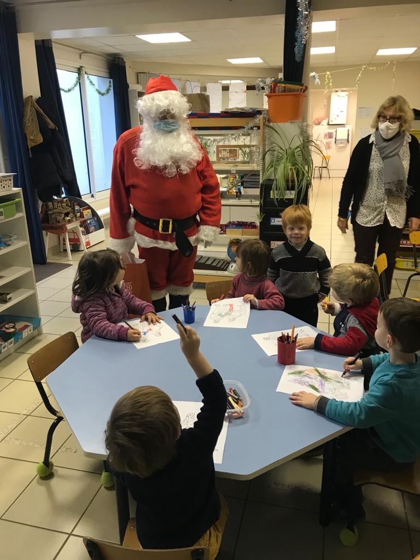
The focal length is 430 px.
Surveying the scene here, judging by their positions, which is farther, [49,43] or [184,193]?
[49,43]

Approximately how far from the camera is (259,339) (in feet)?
6.23

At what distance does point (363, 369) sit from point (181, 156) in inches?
61.8

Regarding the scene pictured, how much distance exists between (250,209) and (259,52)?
4.53m

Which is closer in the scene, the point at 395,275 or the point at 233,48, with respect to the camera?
the point at 395,275

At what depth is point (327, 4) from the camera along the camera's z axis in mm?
3990

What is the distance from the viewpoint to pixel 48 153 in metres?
5.14

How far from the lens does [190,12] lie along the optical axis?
4324 mm

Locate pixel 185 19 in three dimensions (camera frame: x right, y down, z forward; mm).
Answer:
(-244, -2612, 4359)

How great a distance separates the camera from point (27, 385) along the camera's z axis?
2.80 m

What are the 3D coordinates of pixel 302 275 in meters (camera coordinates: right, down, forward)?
(0.52, -0.02, 2.46)

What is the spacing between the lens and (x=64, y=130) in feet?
18.4

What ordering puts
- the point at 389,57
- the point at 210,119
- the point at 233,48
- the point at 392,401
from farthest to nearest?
the point at 389,57, the point at 233,48, the point at 210,119, the point at 392,401

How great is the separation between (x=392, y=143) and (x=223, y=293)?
160 cm

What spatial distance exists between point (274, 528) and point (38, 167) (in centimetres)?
461

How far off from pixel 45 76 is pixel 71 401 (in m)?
4.89

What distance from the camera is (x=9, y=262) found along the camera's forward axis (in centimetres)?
340

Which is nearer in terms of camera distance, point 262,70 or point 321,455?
point 321,455

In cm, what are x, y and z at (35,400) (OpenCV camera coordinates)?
(-106, 73, 264)

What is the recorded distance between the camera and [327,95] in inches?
425

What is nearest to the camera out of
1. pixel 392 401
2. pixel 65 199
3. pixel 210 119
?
pixel 392 401

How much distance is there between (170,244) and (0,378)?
148 cm

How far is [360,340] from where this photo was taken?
1.77 metres
